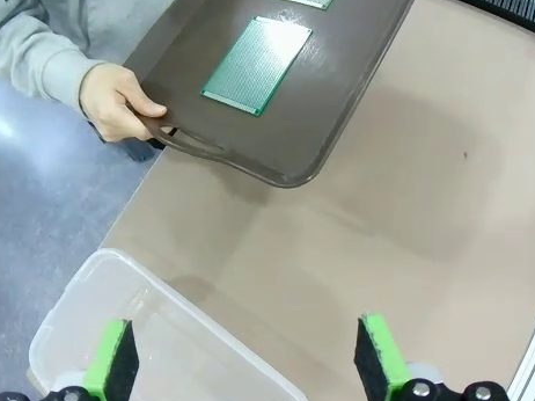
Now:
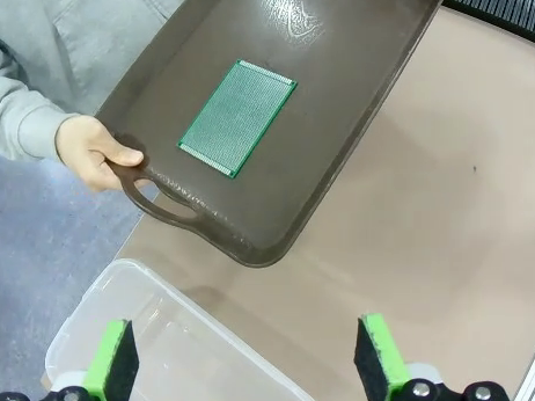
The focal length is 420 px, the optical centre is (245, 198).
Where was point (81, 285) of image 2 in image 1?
[69, 277]
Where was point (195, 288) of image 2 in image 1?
[180, 278]
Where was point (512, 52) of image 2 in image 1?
[503, 38]
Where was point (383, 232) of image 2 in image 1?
[372, 220]
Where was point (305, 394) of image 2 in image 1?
[293, 387]
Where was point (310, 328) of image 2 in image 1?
[298, 319]
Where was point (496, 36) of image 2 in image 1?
[487, 22]
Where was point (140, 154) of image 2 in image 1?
moved
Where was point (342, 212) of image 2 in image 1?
[330, 200]
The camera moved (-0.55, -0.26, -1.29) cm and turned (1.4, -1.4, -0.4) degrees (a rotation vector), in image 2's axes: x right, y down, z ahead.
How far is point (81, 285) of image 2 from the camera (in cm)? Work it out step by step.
In image 1: (69, 277)
Lens distortion: too large to triangulate
Estimated depth: about 158.0 cm
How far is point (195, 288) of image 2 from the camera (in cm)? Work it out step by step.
In image 1: (180, 278)
Lens distortion: small
Without the rotation = (180, 278) rotated by (-1.4, 1.4, 0.4) degrees = (190, 288)
Parallax in x = 190 - 195 = -5 px, too small to triangulate
Estimated depth: about 57.8 cm
